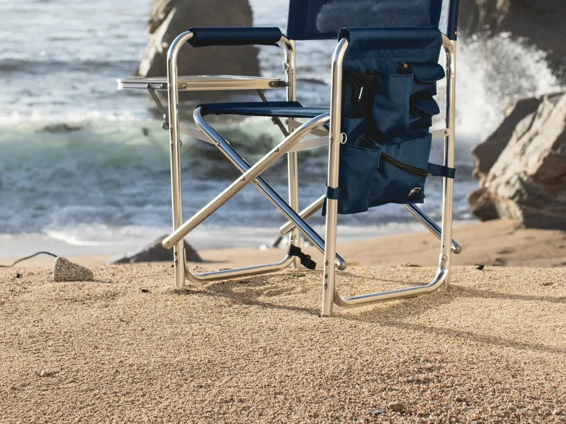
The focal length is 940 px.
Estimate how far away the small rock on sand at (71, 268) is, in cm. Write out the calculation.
Edge pixels: (52, 274), (93, 274)
Real span ≈ 16.2 cm
Span in the image = 93 − 52 = 41 px
Depth = focal length × real span ÷ span in the image = 940 × 16.2 ÷ 41 = 371.4 cm
